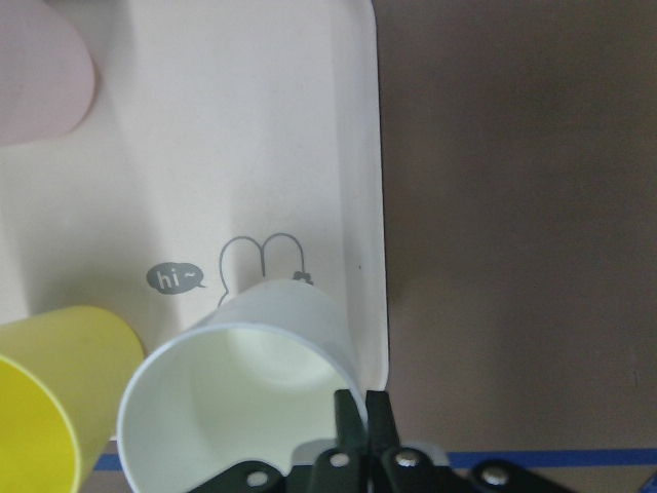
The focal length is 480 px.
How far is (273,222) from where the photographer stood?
232 mm

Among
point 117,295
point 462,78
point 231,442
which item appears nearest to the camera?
point 231,442

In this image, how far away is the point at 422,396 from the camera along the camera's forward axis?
9.90 inches

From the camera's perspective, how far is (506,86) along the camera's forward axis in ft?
0.719

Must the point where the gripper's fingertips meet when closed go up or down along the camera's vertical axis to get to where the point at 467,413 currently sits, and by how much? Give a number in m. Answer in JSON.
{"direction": "down", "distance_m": 0.030}

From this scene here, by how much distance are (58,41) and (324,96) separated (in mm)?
109

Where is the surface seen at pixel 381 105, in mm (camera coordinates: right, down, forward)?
(24, -67, 222)

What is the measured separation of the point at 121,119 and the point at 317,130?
3.64 inches

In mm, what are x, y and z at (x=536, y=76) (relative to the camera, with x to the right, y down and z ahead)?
(94, -79, 218)

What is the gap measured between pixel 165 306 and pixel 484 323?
0.162m

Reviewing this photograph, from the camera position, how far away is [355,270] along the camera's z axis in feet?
0.771

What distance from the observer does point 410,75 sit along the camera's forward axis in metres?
0.219

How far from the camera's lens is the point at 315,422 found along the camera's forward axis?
0.688 ft

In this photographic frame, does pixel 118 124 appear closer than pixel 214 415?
No

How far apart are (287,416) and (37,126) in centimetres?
15.9

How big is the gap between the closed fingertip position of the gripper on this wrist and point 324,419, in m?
0.054

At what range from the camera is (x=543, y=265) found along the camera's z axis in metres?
0.236

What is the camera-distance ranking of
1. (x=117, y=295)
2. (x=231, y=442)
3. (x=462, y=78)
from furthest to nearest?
(x=117, y=295) → (x=462, y=78) → (x=231, y=442)

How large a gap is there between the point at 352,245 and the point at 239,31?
11.1cm

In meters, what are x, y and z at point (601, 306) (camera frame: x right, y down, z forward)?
(0.136, 0.029, 0.239)

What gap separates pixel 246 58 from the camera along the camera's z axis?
21.7 centimetres

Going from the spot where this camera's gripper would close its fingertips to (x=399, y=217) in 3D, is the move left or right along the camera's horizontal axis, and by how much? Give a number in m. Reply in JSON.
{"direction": "right", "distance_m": 0.021}

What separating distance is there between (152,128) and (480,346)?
0.639ft

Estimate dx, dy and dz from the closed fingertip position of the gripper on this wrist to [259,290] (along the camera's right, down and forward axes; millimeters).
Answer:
(-44, -39, 50)

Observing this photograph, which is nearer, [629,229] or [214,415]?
[214,415]

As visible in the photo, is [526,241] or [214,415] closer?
[214,415]

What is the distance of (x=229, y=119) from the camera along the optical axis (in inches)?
8.78
